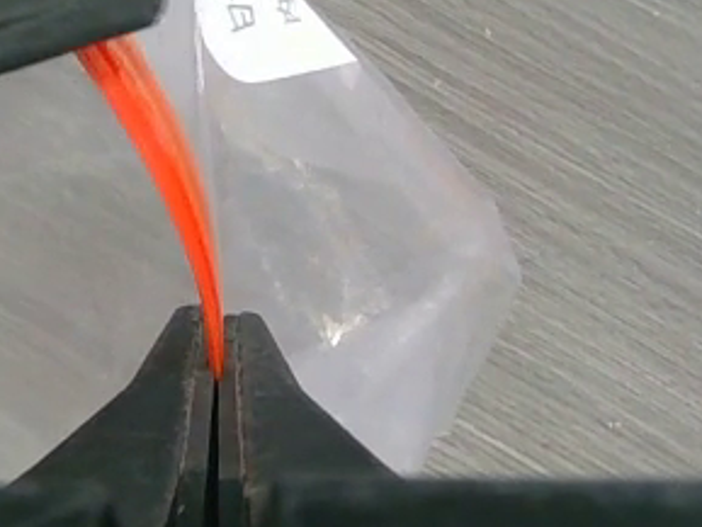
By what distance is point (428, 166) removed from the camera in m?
0.381

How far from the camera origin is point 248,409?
10.1cm

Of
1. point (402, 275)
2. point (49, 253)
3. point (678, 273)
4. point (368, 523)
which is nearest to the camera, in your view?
point (368, 523)

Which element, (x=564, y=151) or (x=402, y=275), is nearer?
(x=402, y=275)

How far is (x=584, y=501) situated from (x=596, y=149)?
383mm

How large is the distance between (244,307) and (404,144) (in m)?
0.095

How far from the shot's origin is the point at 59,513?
38mm

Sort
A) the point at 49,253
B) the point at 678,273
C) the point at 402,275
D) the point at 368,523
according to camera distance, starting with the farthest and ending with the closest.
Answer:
1. the point at 678,273
2. the point at 402,275
3. the point at 49,253
4. the point at 368,523

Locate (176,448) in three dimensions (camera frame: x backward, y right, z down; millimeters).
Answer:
(-91, -17, 18)

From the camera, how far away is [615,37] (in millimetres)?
426

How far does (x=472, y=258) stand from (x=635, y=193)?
7.8 cm

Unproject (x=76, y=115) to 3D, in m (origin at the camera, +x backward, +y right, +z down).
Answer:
(-0.357, -0.106, -0.057)

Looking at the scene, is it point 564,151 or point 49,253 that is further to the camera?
point 564,151

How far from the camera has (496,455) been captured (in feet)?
1.151

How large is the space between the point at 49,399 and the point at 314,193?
123 millimetres

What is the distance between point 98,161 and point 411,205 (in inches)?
4.76

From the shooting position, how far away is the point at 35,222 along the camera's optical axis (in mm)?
340

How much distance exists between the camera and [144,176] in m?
0.355

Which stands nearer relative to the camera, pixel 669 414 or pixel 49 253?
pixel 49 253

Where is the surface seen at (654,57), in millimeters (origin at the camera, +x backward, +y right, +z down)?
(-427, 130, -90)

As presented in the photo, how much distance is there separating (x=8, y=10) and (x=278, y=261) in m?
0.271

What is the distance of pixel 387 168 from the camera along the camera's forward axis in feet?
1.231

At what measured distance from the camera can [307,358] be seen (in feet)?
1.121
